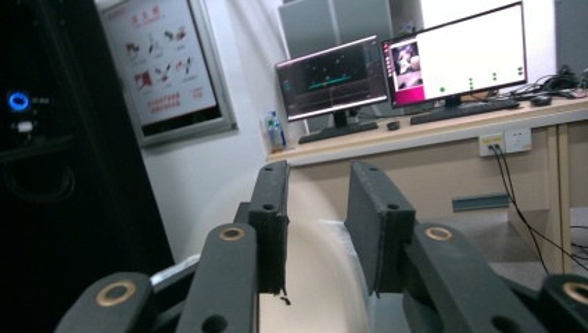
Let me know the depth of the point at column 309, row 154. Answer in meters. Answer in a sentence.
The point at column 309, row 154 has a depth from the camera of 1.45 metres.
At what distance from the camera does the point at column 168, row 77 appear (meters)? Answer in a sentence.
The depth of the point at column 168, row 77 is 1.56 metres.
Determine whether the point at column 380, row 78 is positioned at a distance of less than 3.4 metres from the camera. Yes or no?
yes
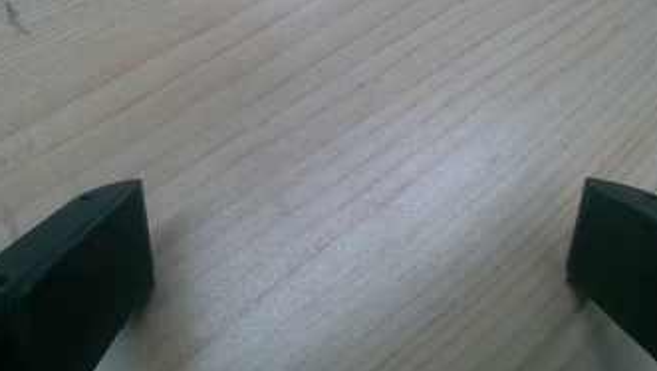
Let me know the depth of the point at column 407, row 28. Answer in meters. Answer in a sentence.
The point at column 407, row 28 has a depth from the camera of 0.13 metres.
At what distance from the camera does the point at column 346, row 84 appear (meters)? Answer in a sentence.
The depth of the point at column 346, row 84 is 0.12 metres.
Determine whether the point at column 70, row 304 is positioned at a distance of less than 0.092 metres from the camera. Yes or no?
yes
